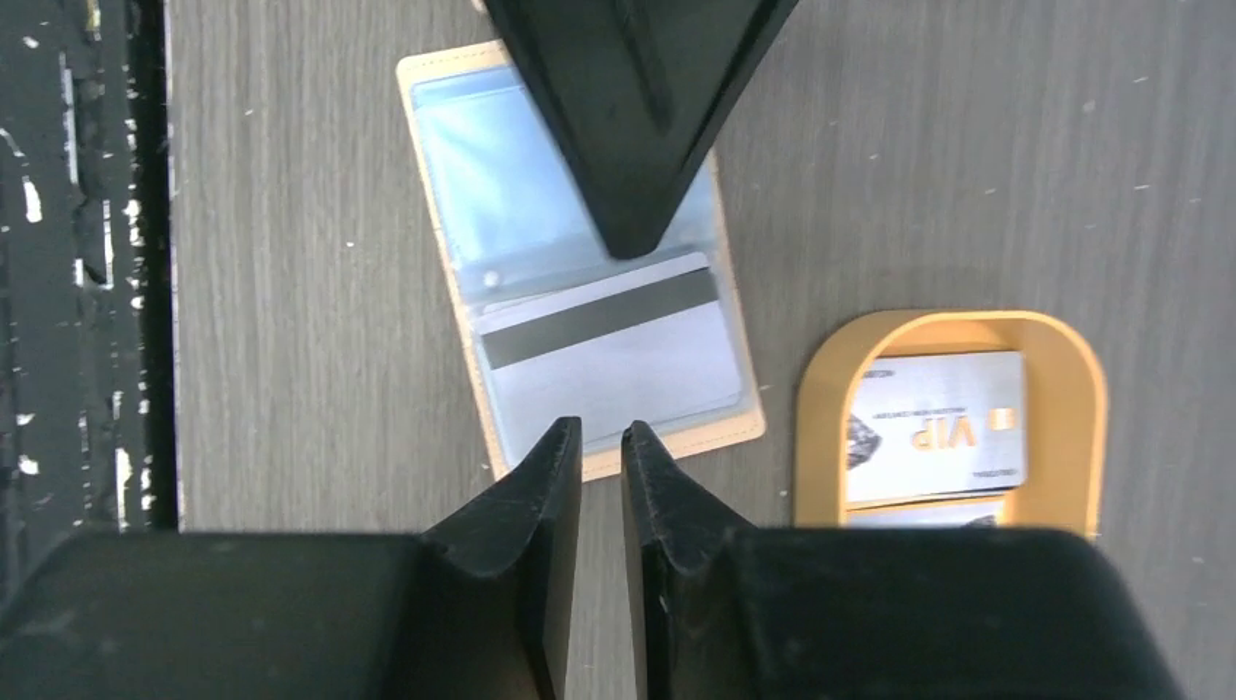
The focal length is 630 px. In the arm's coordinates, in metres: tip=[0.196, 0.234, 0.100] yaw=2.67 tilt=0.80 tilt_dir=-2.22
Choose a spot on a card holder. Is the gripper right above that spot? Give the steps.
Card holder: at (602, 339)
Going straight down, the gripper lands at: (561, 387)
Error right in the image ≈ 0.016 m
Error up in the image ≈ 0.018 m
Image right, in the arm's axes = (cos(yaw), sin(yaw)) = (cos(2.67), sin(2.67)) = (-0.891, 0.454)
Image up, in the arm's axes = (-sin(yaw), cos(yaw)) = (-0.454, -0.891)
Move = error right · image right + error up · image up = 0.016 · (-0.891, 0.454) + 0.018 · (-0.454, -0.891) = (-0.022, -0.009) m
Goal = tip + move = (0.196, 0.234) + (-0.022, -0.009) = (0.174, 0.225) m
Distance to move = √((-0.022)² + (-0.009)²) = 0.024 m
Lined up (within 0.02 m)? 0.024 ≥ 0.02, so no
